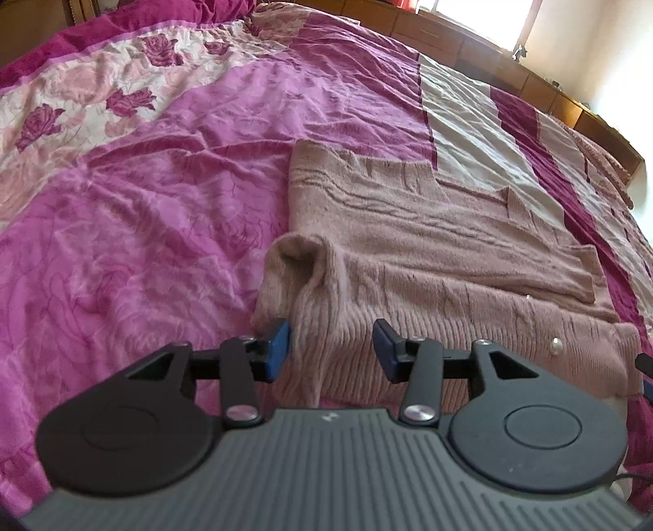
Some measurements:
**Identify the one closer to the camera: the point at (581, 306) or the point at (229, 104).**
point at (581, 306)

**Identify the one closer to the camera: the point at (560, 251) or the pink sweater at (429, 261).**
pink sweater at (429, 261)

**Identify the one closer to the camera: the point at (263, 128) or the point at (273, 230).**
point at (273, 230)

**Identify the one closer to the camera: the point at (231, 190) or the point at (216, 59).**
point at (231, 190)

**How distant is the pink sweater at (429, 261) from the point at (560, 251) in metres? Digits only.**
0.256

